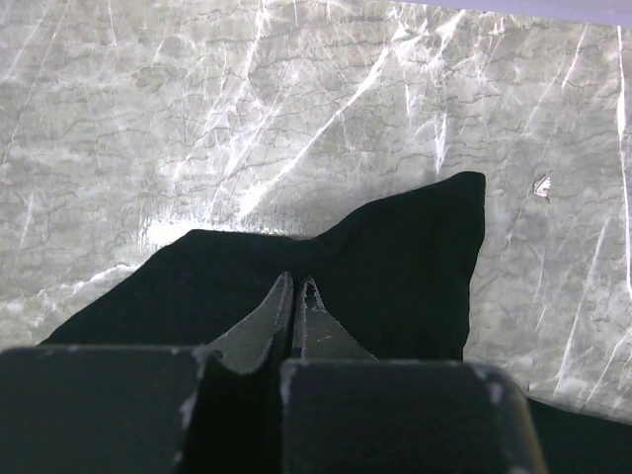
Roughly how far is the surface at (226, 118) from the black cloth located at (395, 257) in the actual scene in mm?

I get 116 millimetres.

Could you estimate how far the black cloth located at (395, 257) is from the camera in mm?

Maybe 204 millimetres.

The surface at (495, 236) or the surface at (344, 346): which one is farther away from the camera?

I think the surface at (495, 236).

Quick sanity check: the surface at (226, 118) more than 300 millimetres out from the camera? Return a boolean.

false

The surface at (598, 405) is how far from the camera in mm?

Close to 207 millimetres.

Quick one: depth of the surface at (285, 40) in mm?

I'd estimate 205 millimetres.

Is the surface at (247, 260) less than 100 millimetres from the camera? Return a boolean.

false

